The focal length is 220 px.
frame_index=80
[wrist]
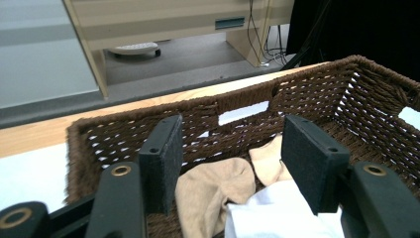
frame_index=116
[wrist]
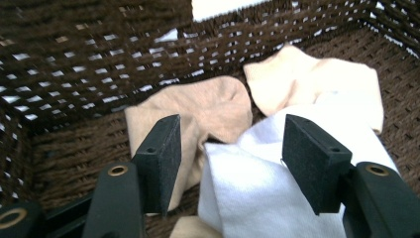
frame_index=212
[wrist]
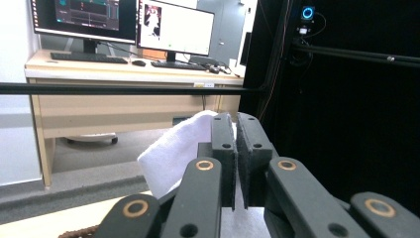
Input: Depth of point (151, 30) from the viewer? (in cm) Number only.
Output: 165.3
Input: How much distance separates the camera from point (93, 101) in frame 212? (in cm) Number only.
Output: 130.0
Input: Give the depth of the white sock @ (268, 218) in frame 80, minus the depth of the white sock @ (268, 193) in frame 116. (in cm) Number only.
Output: 9.8
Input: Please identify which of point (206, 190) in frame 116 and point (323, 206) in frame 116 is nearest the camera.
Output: point (323, 206) in frame 116
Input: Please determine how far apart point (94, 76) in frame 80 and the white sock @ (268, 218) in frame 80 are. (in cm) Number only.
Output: 141.7
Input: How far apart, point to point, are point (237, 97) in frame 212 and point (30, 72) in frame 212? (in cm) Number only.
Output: 136.8
